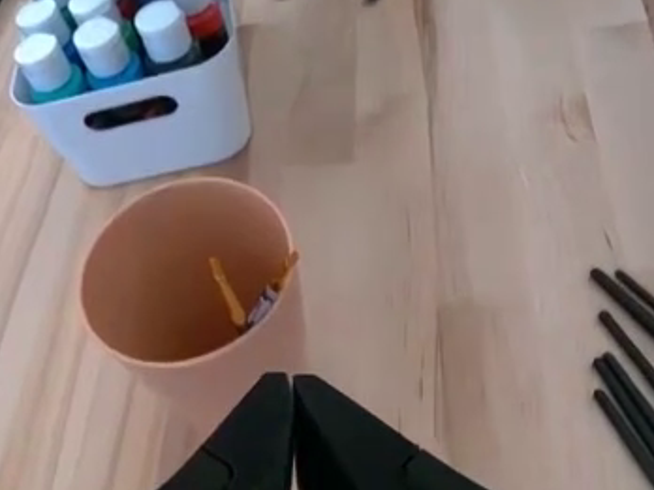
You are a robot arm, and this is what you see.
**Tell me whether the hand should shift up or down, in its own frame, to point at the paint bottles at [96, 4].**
up

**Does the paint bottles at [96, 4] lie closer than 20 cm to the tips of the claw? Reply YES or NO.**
NO

